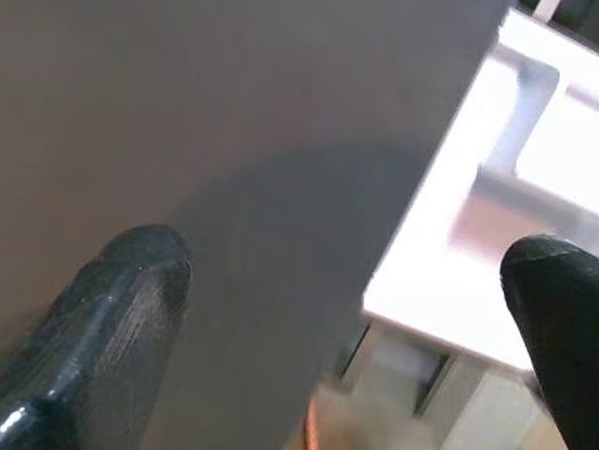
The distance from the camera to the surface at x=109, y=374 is 6.6 cm.
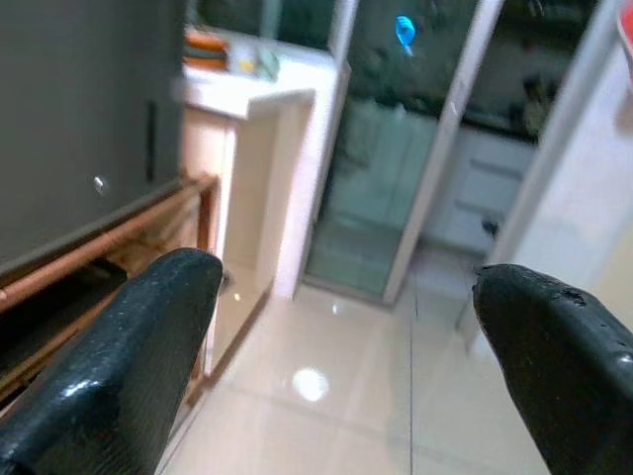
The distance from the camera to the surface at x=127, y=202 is 54.7 cm.
